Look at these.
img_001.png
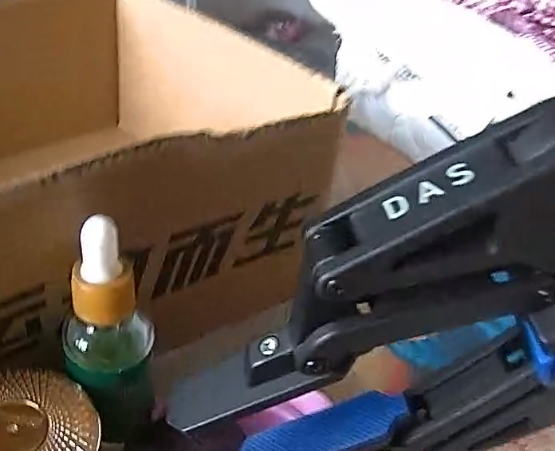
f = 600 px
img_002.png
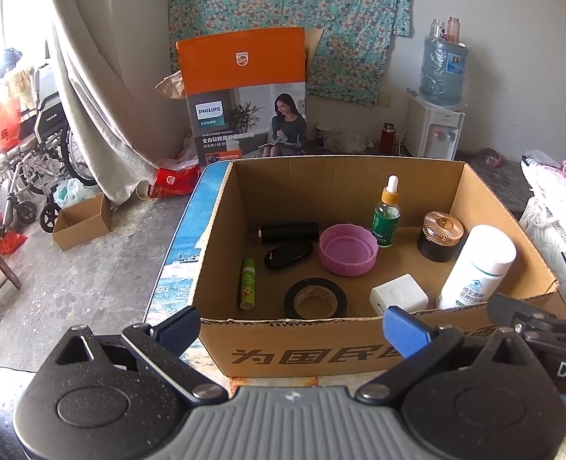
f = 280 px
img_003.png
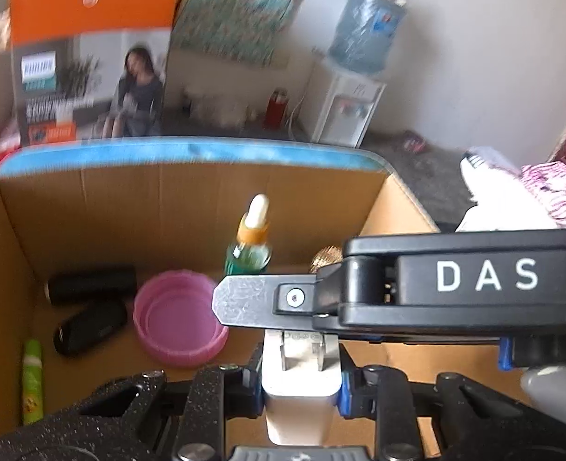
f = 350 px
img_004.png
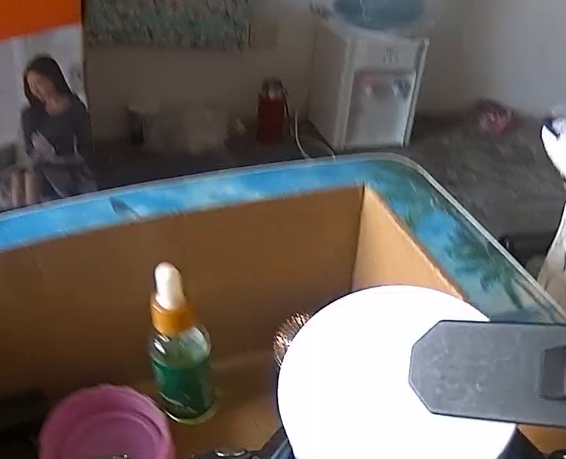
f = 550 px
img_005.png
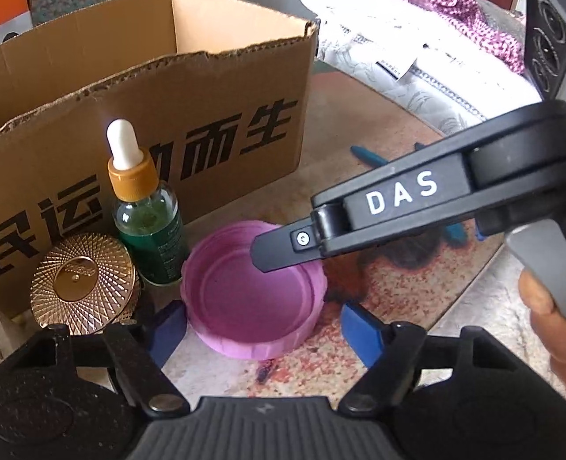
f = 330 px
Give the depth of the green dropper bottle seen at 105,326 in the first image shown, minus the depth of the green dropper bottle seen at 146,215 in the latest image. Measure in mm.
51
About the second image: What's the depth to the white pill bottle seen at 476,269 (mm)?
211
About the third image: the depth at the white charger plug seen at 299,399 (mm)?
104
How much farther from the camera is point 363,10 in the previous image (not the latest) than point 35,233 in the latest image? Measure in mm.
1349
